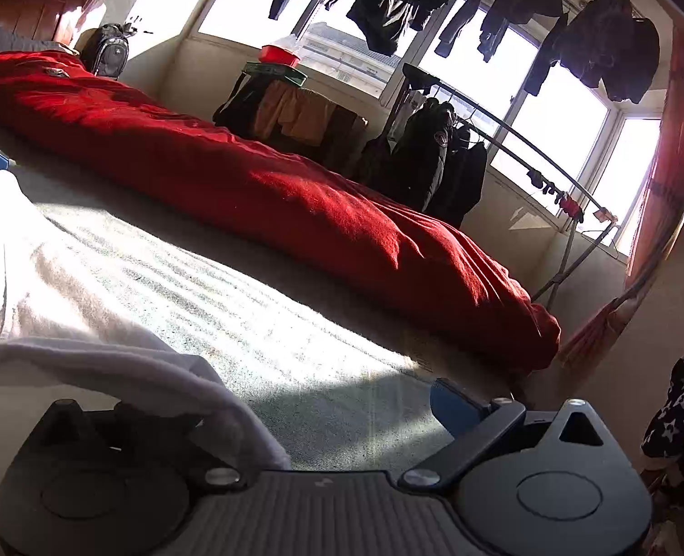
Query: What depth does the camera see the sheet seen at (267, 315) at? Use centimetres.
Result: 35.7 centimetres
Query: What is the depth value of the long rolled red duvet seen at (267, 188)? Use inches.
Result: 19.0 inches
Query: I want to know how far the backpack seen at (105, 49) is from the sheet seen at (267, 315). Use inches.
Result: 73.3 inches
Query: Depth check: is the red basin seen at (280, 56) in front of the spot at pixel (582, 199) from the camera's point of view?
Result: yes
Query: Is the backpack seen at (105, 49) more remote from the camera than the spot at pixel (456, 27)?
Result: no
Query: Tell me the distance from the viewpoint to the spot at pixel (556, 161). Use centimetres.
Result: 209.7 centimetres
